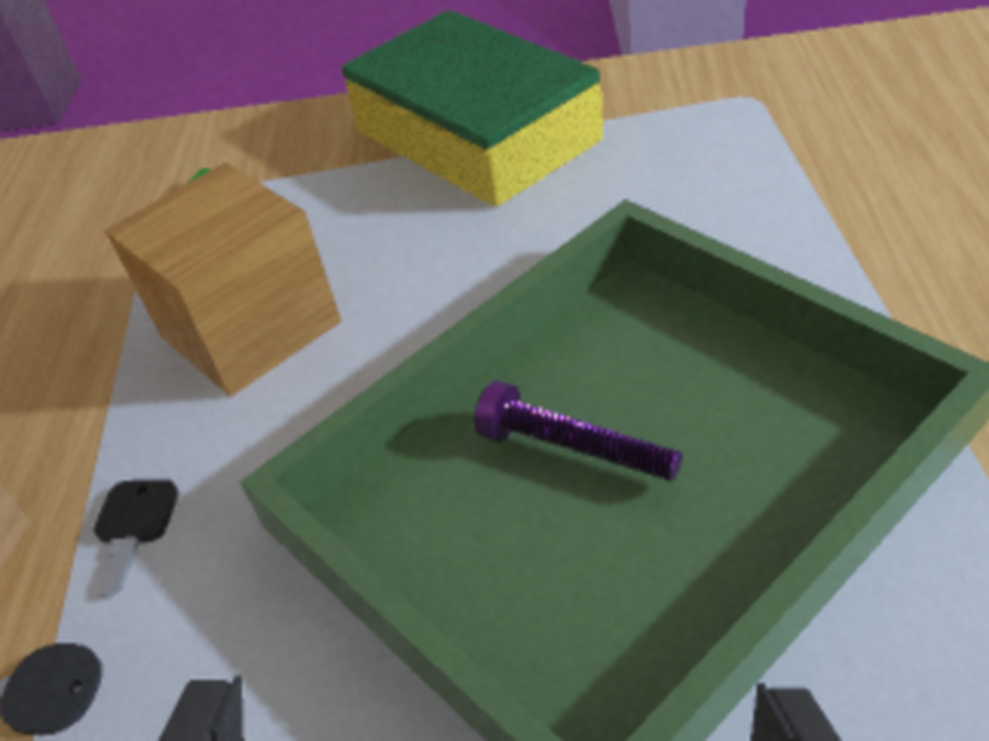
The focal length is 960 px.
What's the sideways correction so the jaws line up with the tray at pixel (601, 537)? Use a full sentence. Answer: To be in line with the tray, the fingertips should slide 1.3 inches to the right.
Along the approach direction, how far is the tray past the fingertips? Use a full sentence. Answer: The forward offset of the tray from the gripper's fingertips along the tool axis is 4.3 inches.
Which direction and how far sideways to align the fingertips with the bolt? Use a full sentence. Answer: The lateral move that lines the hand up with the bolt is 1.0 inches to the right.
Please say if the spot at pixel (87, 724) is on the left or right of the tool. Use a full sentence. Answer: In the photo, the spot at pixel (87, 724) is found to the left of the gripper.
